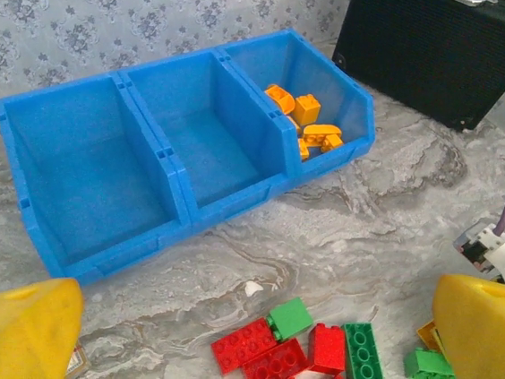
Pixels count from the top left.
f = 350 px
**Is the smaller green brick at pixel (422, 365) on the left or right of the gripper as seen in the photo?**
Right.

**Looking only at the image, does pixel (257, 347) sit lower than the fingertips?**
Yes.

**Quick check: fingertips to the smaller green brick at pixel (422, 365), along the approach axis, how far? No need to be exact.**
About 0.17m.

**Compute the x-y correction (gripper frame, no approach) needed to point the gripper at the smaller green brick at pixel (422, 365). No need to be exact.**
0.18m right, 0.27m down.

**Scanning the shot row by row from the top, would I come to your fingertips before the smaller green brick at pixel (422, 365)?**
Yes.

